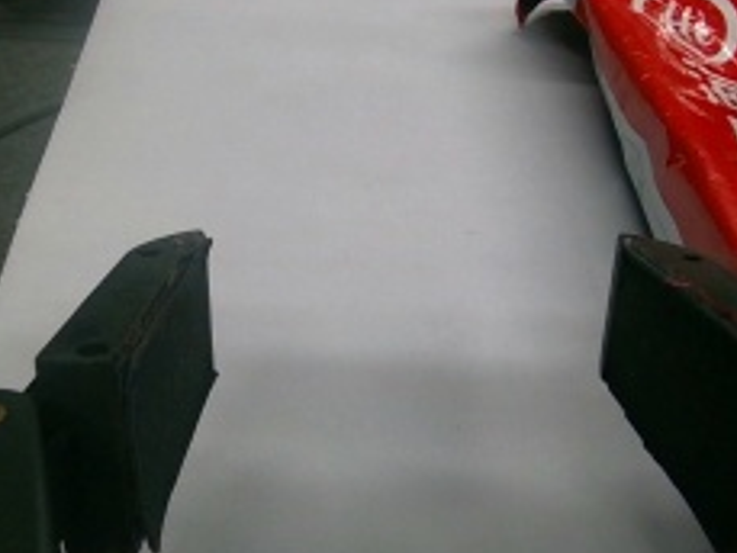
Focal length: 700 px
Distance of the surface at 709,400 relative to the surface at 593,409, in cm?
Straight line: 6 cm.
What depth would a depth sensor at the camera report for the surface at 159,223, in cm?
15 cm or so.
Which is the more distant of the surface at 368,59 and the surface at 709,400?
The surface at 368,59, by depth.
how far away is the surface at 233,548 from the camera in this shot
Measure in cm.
That's 11 cm.
